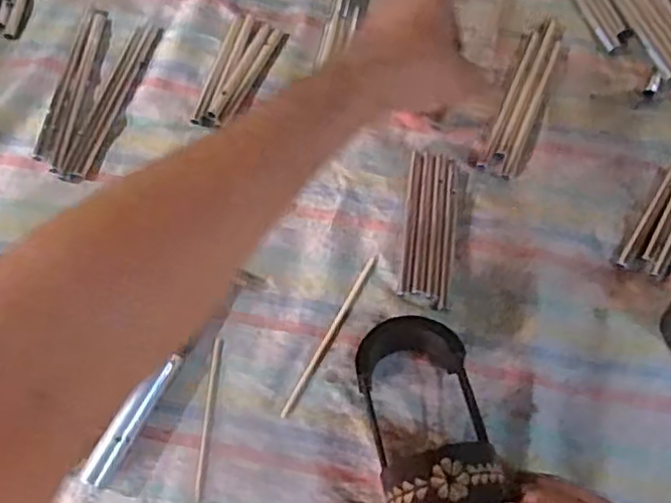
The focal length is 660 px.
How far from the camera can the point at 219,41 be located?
20.68 inches

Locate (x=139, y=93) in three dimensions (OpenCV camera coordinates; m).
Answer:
(-0.153, -0.123, 0.512)

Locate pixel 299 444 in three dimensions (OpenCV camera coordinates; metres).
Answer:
(-0.023, 0.121, 0.412)

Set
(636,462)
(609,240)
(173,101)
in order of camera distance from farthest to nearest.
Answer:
(173,101)
(609,240)
(636,462)

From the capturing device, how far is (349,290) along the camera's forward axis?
0.454 meters

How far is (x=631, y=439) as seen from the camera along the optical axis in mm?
416

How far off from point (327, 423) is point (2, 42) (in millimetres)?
401

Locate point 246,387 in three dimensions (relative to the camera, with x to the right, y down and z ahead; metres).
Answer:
(-0.057, 0.088, 0.426)

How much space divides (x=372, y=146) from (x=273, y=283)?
12.7 centimetres

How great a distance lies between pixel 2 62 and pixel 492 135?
0.387 meters

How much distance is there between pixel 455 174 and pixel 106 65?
0.941 feet

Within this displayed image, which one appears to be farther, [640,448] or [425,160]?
[425,160]

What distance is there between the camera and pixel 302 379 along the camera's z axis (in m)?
0.431

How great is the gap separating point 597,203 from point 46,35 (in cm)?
44.4

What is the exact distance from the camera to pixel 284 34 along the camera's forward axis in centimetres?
53.3

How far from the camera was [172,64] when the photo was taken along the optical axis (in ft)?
1.706

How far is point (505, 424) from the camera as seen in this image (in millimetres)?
418

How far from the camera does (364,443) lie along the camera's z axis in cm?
41.5

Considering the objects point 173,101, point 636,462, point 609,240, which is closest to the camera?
point 636,462

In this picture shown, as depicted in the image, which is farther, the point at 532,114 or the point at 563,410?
the point at 532,114

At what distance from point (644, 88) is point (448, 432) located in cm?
30.4

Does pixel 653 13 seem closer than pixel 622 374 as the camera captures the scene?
No

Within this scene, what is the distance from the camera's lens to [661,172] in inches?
18.78
